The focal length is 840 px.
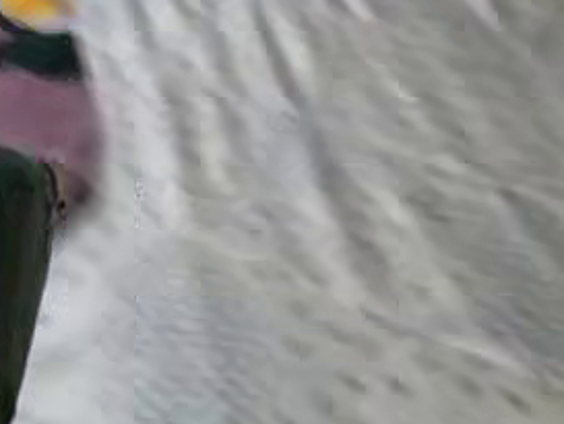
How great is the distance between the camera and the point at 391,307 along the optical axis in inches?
13.41

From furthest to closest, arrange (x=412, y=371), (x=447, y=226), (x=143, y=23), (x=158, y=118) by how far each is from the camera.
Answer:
(x=143, y=23), (x=158, y=118), (x=447, y=226), (x=412, y=371)

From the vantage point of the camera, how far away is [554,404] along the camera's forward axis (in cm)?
31.2

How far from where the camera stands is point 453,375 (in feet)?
1.045

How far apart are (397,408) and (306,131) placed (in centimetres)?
15.9

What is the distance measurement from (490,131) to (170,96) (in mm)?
165

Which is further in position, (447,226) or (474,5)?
(474,5)

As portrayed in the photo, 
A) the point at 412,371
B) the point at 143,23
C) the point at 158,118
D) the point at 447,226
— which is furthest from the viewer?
the point at 143,23

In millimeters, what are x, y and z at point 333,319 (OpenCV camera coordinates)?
(20, 41, 335)

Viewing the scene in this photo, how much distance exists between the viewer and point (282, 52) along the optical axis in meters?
0.471

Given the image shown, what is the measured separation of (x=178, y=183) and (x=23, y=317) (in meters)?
0.296

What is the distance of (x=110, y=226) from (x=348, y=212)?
10.4 cm

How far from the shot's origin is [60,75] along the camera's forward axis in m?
0.421

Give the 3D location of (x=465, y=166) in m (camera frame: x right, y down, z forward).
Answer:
(0.088, -0.022, 0.406)

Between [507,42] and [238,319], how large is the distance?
10.12 inches

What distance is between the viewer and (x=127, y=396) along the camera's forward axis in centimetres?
30.5

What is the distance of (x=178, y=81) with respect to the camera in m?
0.447

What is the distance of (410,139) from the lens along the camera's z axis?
419 mm

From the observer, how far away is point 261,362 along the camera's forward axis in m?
0.319

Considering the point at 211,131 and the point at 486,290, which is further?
the point at 211,131

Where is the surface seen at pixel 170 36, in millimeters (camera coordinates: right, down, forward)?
(-65, -101, 479)

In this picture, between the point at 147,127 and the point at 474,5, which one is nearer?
the point at 147,127

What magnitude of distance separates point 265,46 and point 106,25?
95 mm
